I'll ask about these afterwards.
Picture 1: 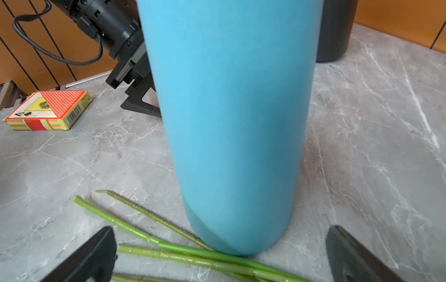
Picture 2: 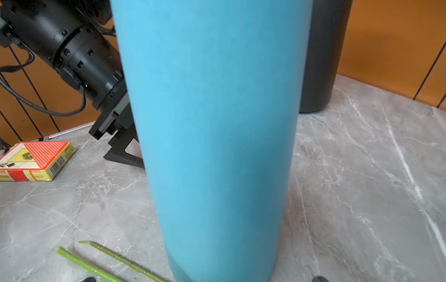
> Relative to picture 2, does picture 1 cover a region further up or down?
Down
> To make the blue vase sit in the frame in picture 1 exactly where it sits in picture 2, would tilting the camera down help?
No
